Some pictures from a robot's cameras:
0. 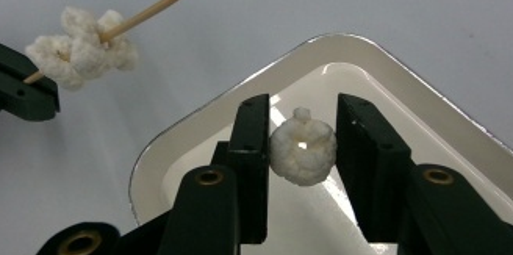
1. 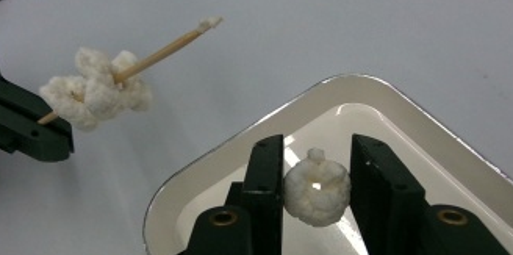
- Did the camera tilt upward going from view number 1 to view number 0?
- No.
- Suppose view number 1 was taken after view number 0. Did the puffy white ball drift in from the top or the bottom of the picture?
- The top.
